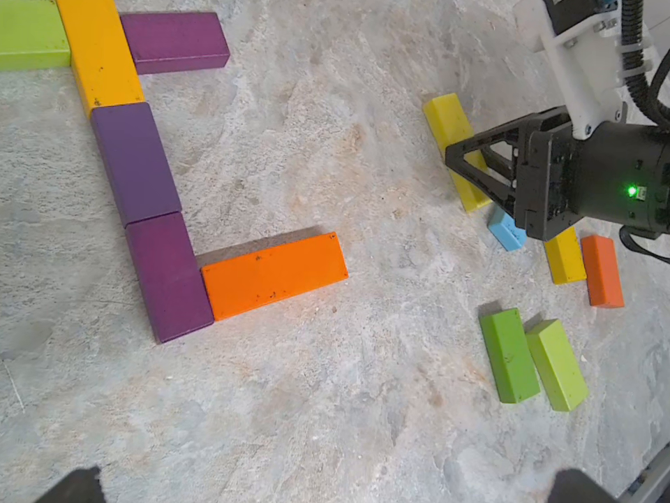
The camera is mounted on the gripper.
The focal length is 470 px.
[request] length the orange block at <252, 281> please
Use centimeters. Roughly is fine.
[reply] Approximately 8 cm
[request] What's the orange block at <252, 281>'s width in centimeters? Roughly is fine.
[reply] Approximately 3 cm
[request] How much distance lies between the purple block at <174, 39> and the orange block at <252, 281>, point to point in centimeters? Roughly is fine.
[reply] Approximately 14 cm
